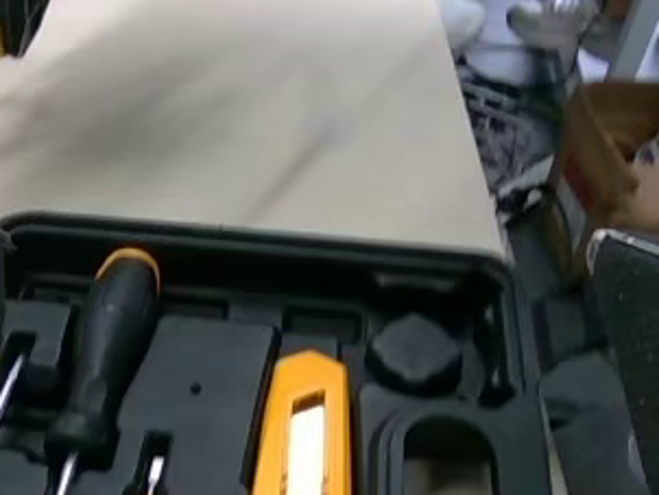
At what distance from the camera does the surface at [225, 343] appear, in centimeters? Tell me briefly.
The estimated depth of the surface at [225, 343] from the camera is 25.5 centimeters.
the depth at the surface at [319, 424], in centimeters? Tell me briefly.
The camera is separated from the surface at [319, 424] by 23.2 centimeters.
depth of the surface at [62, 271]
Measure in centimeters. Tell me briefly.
From the lens, the surface at [62, 271] is about 27.6 centimeters away.
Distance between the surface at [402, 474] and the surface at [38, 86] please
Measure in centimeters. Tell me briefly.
distance from the surface at [402, 474] to the surface at [38, 86] is roughly 25.6 centimeters
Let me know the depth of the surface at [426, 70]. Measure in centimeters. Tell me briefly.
In this image, the depth of the surface at [426, 70] is roughly 41.9 centimeters.
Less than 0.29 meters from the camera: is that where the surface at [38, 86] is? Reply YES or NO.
NO
